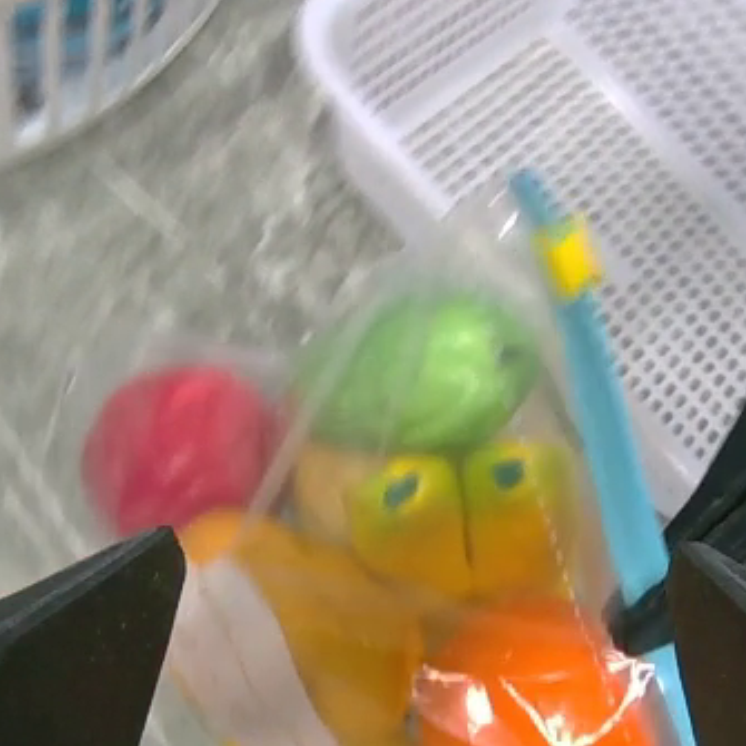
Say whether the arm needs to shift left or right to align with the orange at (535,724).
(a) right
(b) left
a
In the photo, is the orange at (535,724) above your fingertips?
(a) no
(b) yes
a
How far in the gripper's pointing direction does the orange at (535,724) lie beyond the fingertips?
1.6 centimeters
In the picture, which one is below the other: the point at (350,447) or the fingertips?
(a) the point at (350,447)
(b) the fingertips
b
